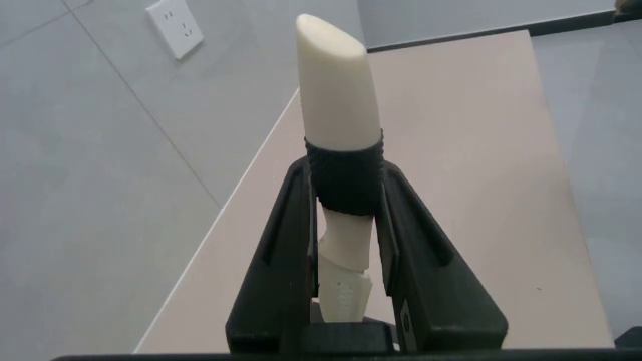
By my estimate, the point at (400, 141) is 657 millimetres from the camera.
Seen from the camera, the point at (359, 203) lies at a depth of 98 millimetres.
From the camera's viewpoint, the closer of the point at (238, 333) and the point at (617, 29) is the point at (238, 333).
Of the point at (569, 114) and the point at (215, 92), nearest the camera position is the point at (215, 92).
